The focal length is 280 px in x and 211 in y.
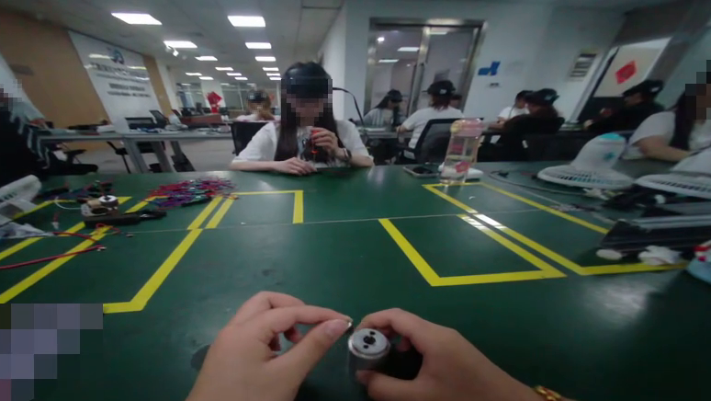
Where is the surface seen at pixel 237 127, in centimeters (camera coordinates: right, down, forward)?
(-93.9, -72.9, 235.2)

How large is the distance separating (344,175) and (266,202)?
42.2cm

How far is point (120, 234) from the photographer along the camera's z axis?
1.622 feet

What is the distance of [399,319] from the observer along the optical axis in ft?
0.659

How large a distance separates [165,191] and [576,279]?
0.916 meters

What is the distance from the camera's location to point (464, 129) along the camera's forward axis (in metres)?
0.829

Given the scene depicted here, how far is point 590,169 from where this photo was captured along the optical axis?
888 millimetres

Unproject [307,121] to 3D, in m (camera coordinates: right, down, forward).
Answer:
(-0.192, -0.388, 1.186)

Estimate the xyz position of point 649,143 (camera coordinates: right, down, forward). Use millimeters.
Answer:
(1368, -323, 1570)

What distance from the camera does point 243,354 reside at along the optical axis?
0.452 feet

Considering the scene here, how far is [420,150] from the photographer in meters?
2.563

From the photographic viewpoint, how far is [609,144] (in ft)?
2.873

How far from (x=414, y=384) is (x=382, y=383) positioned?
23 millimetres

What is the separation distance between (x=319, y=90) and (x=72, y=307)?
1249 millimetres

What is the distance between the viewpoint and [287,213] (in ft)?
2.053

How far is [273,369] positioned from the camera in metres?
0.136
